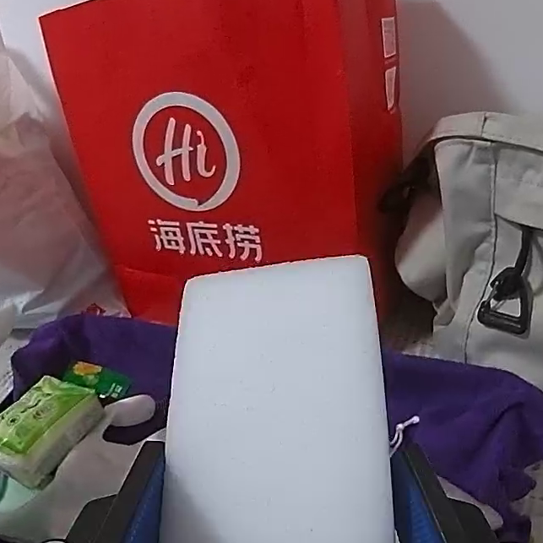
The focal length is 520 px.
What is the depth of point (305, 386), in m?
0.119
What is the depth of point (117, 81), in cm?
31.3
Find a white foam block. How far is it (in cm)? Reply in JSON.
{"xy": [279, 500], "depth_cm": 10.7}
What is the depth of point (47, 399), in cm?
30.2
